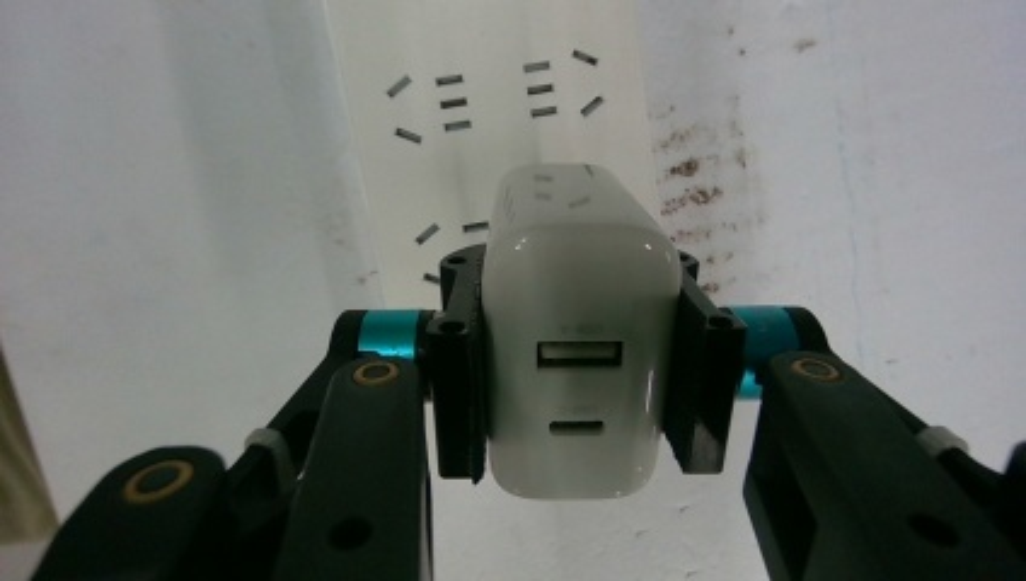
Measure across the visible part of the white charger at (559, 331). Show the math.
Actual size ≈ 3.1 cm
Opposite edges: (487, 331), (671, 331)
Size in the image = 671 − 487 = 184 px
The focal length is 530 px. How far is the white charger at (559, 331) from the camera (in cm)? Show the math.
Distance from the camera = focal length × actual size ÷ size in the image = 530 × 3.1 ÷ 184 = 8.9 cm
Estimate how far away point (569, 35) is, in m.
0.15
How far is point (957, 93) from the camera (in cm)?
19.2
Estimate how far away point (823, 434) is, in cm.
6.1
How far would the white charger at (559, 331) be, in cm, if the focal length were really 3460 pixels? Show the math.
Distance from the camera = focal length × actual size ÷ size in the image = 3460 × 3.1 ÷ 184 = 58.3 cm
